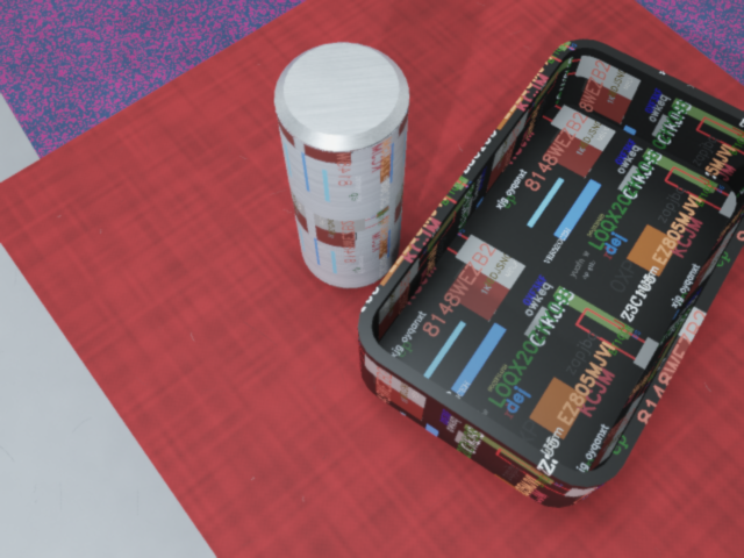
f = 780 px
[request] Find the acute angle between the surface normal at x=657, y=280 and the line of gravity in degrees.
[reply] 0
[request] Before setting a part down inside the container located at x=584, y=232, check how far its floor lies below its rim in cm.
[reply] 4.7
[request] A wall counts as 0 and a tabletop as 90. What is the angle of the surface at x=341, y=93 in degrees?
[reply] 90
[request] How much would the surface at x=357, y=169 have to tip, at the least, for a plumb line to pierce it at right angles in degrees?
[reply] 90
